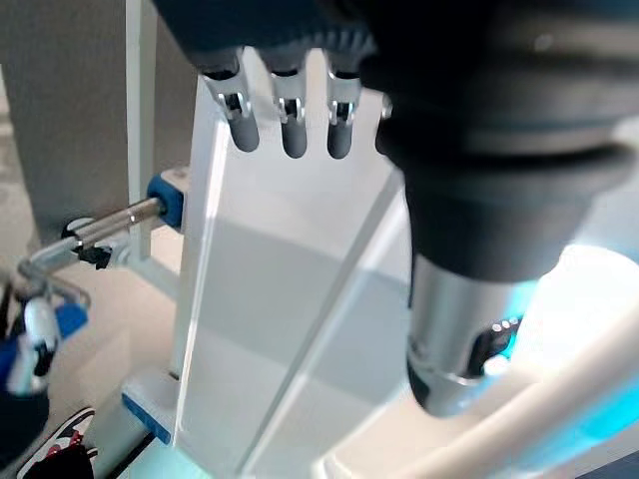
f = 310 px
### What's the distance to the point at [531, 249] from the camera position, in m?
0.059

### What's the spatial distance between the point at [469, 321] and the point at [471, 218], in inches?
1.0

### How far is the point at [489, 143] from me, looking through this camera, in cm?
5.1

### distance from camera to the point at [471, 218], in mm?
58

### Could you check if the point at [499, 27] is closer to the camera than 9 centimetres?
Yep.

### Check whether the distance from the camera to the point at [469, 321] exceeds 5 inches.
Nope.

